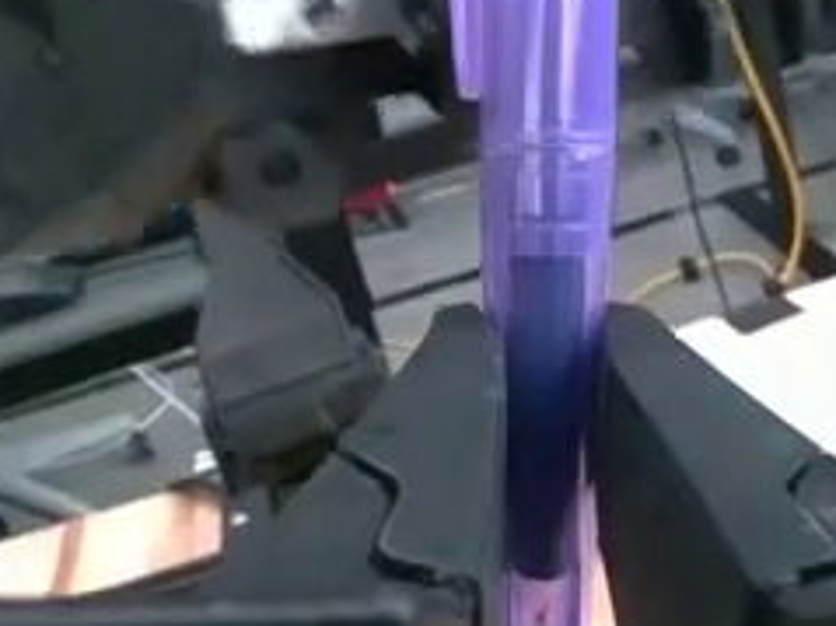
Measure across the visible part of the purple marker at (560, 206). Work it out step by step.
Real span ≈ 1.1 cm
Opposite edges: (481, 208), (614, 205)
Apparent span = √((614 − 481)² + (208 − 205)²) = 133 px
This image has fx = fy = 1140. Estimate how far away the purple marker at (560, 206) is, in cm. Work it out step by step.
Distance from the camera = focal length × real span / apparent span = 1140 × 1.1 / 133 = 9.4 cm
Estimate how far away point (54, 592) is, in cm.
64.8
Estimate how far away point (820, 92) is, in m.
3.477
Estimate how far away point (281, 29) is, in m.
0.192
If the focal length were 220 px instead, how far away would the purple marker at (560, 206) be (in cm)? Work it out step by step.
Distance from the camera = focal length × real span / apparent span = 220 × 1.1 / 133 = 1.8 cm
